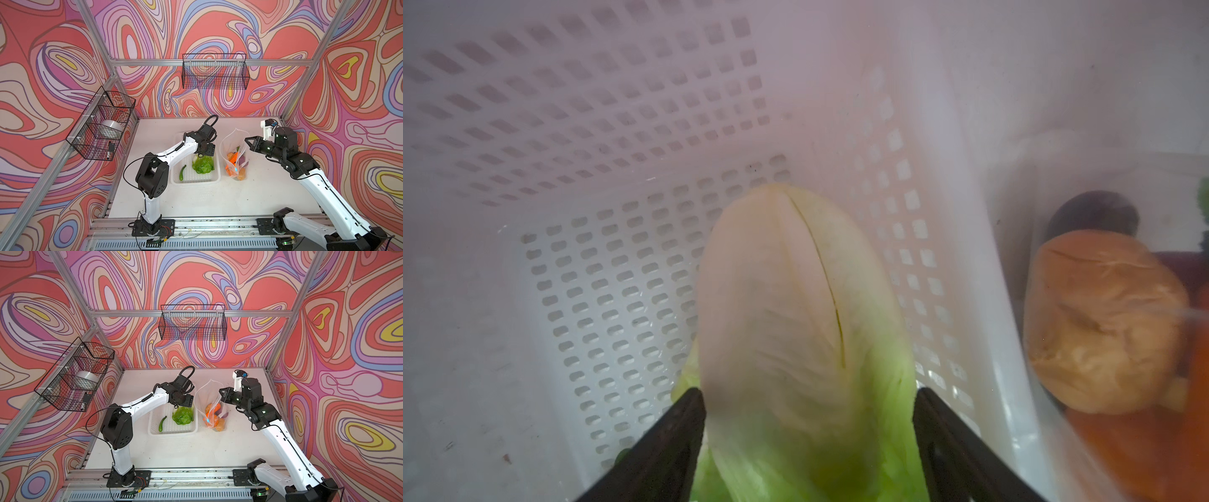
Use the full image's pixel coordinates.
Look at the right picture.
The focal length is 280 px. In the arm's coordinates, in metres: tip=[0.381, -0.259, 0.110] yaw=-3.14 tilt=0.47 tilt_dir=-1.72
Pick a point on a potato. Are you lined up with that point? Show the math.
Potato: pixel (1101, 321)
Going straight down, the gripper lands at: (794, 327)
Offset right in the picture: about 0.138 m
Offset up in the picture: about 0.018 m
Picture right, in the arm's axes = (cos(yaw), sin(yaw)) = (cos(-3.14), sin(-3.14)) = (-1.000, -0.002)
Picture up, in the arm's axes = (-sin(yaw), cos(yaw)) = (0.002, -1.000)
Move = offset right * picture right + offset up * picture up = 0.138 * (-1.000, -0.002) + 0.018 * (0.002, -1.000) = (-0.138, -0.018) m
Target = tip + move = (0.381, -0.259) + (-0.138, -0.018) = (0.243, -0.277) m
Length of the move = sqrt((-0.138)^2 + (-0.018)^2) = 0.139 m
Lined up (within 0.02 m)? 0.139 >= 0.02, so no
